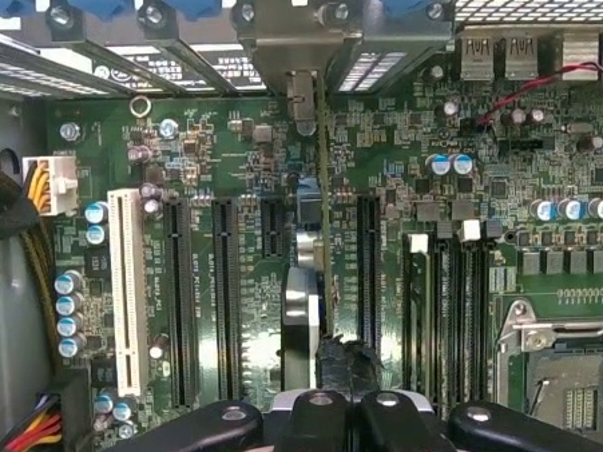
Prompt: Where along the depth axis is the point at [479, 219], counting from the camera?
Response: 225 millimeters.

Prompt: Compute the depth of the point at [538, 191] in camera coordinates.
Response: 225 millimeters.

Prompt: What's the distance from my viewpoint to the point at [60, 309]?
Response: 224 millimeters.

Prompt: What depth would a depth sensor at the camera report for the point at [523, 277]?
Response: 230 millimeters.

